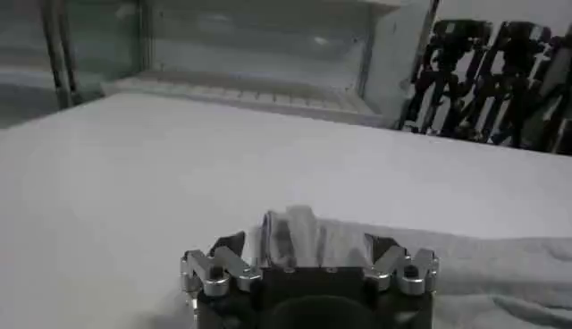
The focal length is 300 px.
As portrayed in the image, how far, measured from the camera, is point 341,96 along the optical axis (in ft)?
3.905

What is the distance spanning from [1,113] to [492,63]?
1716mm

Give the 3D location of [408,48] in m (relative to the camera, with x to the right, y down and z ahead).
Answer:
(0.353, -0.345, 0.846)

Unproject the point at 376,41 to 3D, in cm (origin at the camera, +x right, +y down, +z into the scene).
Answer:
(34.3, -48.3, 111.8)

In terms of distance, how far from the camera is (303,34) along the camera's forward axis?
1.204 metres

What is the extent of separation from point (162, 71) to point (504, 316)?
1281mm

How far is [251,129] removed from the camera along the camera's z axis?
0.515 meters

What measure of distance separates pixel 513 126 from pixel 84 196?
1492 mm

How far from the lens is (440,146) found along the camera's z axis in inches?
22.33

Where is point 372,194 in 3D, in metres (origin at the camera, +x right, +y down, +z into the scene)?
(0.104, 0.032, 0.358)

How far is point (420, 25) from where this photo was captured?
0.789 m

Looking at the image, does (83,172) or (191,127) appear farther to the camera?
(191,127)

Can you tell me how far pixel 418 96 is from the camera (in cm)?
117.2

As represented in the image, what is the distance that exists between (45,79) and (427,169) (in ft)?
3.508

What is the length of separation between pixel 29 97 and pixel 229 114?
826 mm

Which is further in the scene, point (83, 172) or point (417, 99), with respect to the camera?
point (417, 99)

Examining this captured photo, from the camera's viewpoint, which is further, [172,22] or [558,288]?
[172,22]

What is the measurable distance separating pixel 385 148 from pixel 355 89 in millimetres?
820

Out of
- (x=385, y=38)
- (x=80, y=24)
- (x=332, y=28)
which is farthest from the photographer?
(x=332, y=28)

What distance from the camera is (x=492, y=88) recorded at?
41.25 inches

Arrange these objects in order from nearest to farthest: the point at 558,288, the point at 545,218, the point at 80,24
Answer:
the point at 558,288 → the point at 545,218 → the point at 80,24

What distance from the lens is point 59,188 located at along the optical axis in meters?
0.281

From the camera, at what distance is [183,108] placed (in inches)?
22.28
